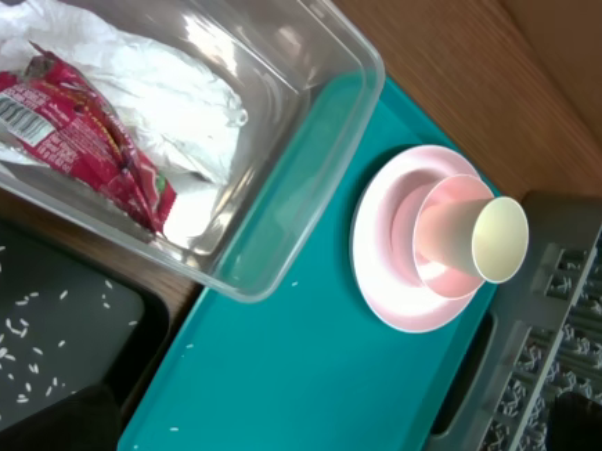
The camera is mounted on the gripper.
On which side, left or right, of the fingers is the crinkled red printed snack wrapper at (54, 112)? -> left
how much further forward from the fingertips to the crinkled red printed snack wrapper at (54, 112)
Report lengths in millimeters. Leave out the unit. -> 183
